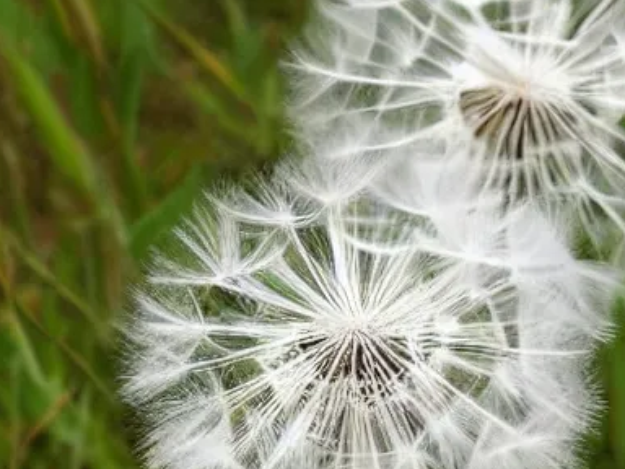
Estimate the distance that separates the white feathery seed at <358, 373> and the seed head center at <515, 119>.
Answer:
37 mm
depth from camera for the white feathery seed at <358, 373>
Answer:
205 mm
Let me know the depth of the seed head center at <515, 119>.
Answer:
223 mm
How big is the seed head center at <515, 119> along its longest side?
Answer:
13 mm
